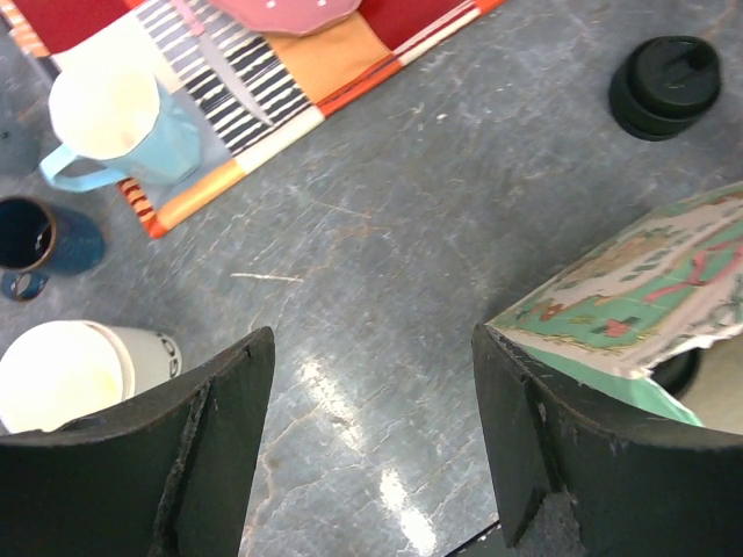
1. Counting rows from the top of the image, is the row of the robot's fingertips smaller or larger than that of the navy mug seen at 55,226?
larger
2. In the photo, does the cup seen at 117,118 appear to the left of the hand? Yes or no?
yes
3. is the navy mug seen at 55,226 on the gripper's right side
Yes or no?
no
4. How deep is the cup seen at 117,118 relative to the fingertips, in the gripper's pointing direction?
22.4 centimeters
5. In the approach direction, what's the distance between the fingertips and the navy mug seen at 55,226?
18.5 centimeters
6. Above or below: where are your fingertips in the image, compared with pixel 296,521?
above
